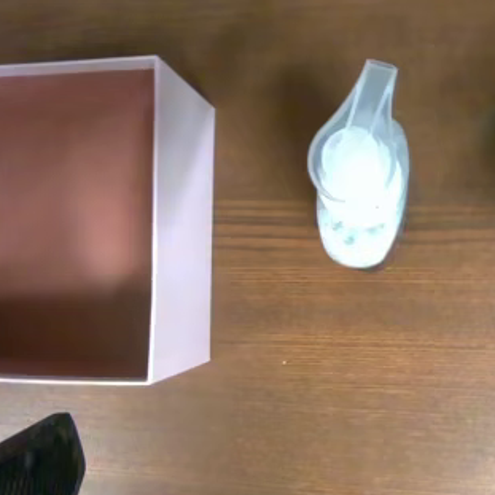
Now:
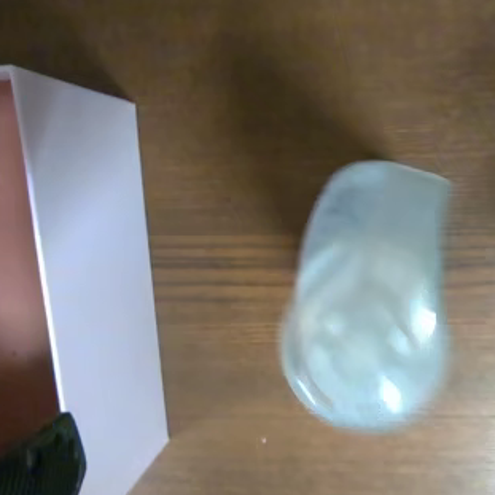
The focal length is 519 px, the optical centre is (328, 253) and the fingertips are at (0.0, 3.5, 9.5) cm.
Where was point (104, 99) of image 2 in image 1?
[200, 98]
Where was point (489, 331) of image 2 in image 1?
[461, 278]
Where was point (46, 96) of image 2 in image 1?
[174, 86]
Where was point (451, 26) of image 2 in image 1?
[433, 63]
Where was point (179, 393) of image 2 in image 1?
[221, 322]
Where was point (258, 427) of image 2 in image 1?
[281, 351]
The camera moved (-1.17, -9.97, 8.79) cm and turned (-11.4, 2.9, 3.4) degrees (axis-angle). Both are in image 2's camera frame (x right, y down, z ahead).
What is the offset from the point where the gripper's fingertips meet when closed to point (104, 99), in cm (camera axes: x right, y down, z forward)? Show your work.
Match in image 1: (200, 98)
Lens distortion: small
With the camera's turn undone = (200, 98) rotated by (11.4, -2.9, -3.4) degrees = (146, -17)
Parallax in y = -17 - 99 = -116 px
Pixels from centre = -17 - 253 = -270 px
Depth = (focal length * move down - pixels from centre * move ahead) / parallax = (519 * (-9.97) - (-270) * 8.79) / (-116) = (-5174.43 - (-2373.3)) / (-116) = -2801.13 / (-116) = 24.1 cm
Right of the camera = (x - centre x) * depth / focal length = (104 - 328) * 24.1 / 519 = -10.4 cm
Down from the camera = (y - centre y) * depth / focal length = (99 - 253) * 24.1 / 519 = -7.2 cm
Offset = (right, down, depth) - fingertips = (-10.4, -7.2, 24.1) - (0.0, 3.5, 9.5) = (-10.4, -10.7, 14.6) cm
Between the fingers? no
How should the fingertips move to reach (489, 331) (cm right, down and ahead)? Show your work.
Match in image 1: (461, 278)
Lens distortion: small
With the camera's turn undone = (461, 278) rotated by (11.4, -2.9, -3.4) degrees = (433, 167)
Parallax in y = 167 - 331 = -164 px
Pixels from centre = 167 - 253 = -86 px
Depth = (focal length * move down - pixels from centre * move ahead) / parallax = (519 * (-9.97) - (-86) * 8.79) / (-164) = (-5174.43 - (-755.94)) / (-164) = -4418.49 / (-164) = 26.9 cm
Right of the camera = (x - centre x) * depth / focal length = (489 - 328) * 26.9 / 519 = 8.3 cm
Down from the camera = (y - centre y) * depth / focal length = (331 - 253) * 26.9 / 519 = 4.0 cm
Offset = (right, down, depth) - fingertips = (8.3, 4.0, 26.9) - (0.0, 3.5, 9.5) = (8.3, 0.5, 17.4) cm
Between the fingers? no
